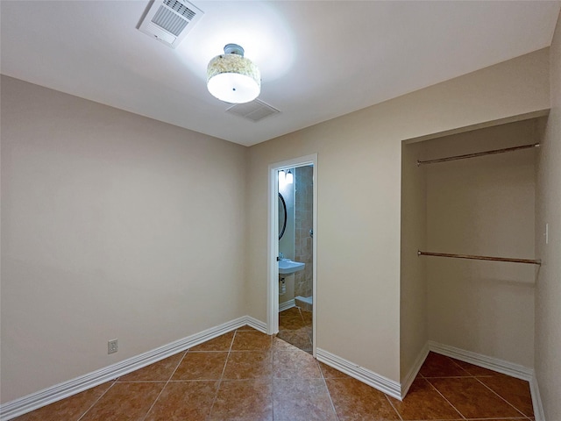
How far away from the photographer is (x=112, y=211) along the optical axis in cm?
222

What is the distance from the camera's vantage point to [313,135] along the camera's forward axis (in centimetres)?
260

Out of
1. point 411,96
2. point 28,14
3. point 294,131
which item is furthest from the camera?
point 294,131

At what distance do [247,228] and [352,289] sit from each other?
169cm

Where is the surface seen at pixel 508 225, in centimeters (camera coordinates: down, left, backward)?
(15, -216, -227)

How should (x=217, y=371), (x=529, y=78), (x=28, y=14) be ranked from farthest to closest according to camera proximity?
1. (x=217, y=371)
2. (x=529, y=78)
3. (x=28, y=14)

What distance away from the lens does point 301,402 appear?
1906mm

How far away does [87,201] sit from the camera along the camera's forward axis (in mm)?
2080

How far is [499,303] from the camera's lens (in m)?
2.32

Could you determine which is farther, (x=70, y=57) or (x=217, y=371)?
(x=217, y=371)

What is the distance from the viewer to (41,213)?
1.87 metres

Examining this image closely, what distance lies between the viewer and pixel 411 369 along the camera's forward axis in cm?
216

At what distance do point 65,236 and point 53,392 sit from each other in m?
1.22

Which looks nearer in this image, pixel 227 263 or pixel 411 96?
pixel 411 96

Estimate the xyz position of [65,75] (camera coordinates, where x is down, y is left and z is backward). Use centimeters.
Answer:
(-98, 156, -174)

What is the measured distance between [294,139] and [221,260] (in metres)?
1.77

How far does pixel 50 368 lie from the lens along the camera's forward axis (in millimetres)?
1888

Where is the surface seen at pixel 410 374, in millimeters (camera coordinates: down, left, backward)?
(1457, -1154, -2127)

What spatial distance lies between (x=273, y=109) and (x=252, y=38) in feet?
2.83

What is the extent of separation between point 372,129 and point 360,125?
5.1 inches

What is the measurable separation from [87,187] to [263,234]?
1.89 metres

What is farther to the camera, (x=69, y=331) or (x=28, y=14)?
(x=69, y=331)

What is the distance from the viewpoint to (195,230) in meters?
2.83
